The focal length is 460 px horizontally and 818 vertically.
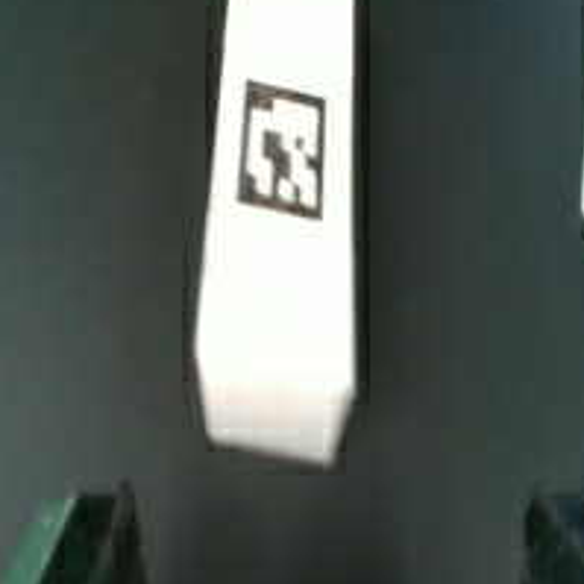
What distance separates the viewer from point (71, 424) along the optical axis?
0.12m

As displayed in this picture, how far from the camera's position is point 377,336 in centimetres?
13.0

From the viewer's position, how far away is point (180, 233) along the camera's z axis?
0.13 metres

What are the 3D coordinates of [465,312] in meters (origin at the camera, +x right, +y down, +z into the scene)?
(0.051, 0.003, 0.134)

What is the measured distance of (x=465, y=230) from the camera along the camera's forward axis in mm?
141

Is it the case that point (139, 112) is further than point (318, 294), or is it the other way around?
point (139, 112)

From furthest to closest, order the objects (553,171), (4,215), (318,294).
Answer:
1. (553,171)
2. (4,215)
3. (318,294)

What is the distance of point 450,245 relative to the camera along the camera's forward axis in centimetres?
14.0

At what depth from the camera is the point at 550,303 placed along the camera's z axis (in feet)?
0.45

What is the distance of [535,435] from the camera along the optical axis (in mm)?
126

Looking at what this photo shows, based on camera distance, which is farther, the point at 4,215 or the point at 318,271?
the point at 4,215

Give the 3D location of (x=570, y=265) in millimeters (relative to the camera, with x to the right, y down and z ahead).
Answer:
(86, -5, 141)

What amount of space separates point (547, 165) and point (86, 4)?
15.3 cm

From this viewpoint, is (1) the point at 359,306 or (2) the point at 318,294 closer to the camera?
(2) the point at 318,294

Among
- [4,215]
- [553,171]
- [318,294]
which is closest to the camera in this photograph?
[318,294]

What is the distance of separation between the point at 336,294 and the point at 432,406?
0.04m

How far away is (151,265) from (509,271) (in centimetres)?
10.5

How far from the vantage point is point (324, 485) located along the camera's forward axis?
118 millimetres

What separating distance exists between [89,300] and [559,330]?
0.437 ft

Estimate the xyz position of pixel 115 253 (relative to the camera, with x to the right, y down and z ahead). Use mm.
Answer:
(-49, -6, 130)

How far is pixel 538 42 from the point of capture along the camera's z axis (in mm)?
165

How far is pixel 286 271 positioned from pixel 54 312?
0.218 feet

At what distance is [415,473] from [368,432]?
0.044 ft
